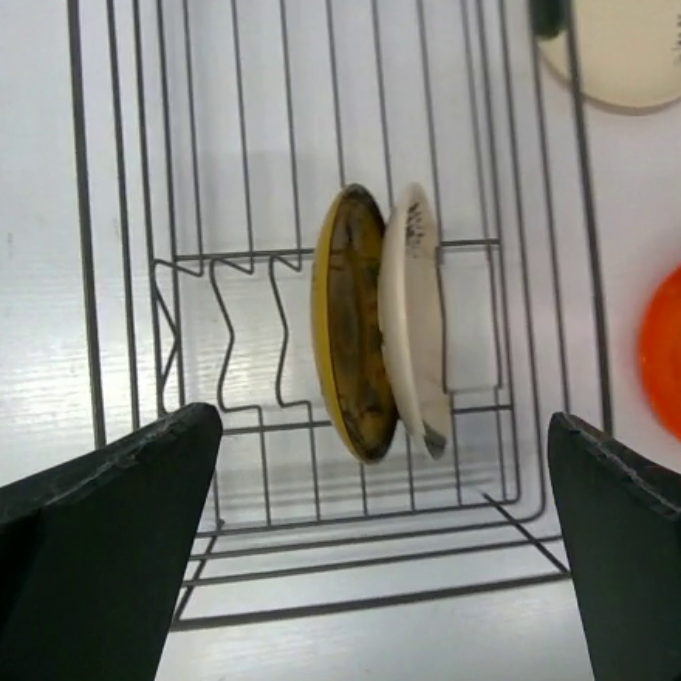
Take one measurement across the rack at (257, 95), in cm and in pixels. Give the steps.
Physical span ≈ 31.6 cm
Edges: (85, 306), (561, 278)
Apparent span = √((561 − 85)² + (306 − 278)²) = 477 px
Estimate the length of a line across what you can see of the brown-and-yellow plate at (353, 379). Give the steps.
Physical span ≈ 13.2 cm
Edges: (342, 190), (360, 460)
Apparent span = √((360 − 342)² + (460 − 190)²) = 271 px
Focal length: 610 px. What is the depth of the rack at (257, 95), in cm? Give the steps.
Depth = focal length × physical span ÷ apparent span = 610 × 31.6 ÷ 477 = 40.4 cm
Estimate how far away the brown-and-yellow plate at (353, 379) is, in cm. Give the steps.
Depth = focal length × physical span ÷ apparent span = 610 × 13.2 ÷ 271 = 29.7 cm
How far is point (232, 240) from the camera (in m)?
0.395
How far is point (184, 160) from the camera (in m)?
0.393
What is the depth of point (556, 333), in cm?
42.7
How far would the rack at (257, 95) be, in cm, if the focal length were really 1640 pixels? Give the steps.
Depth = focal length × physical span ÷ apparent span = 1640 × 31.6 ÷ 477 = 108.6 cm
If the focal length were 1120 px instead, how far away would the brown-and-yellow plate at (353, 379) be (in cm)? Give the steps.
Depth = focal length × physical span ÷ apparent span = 1120 × 13.2 ÷ 271 = 54.6 cm
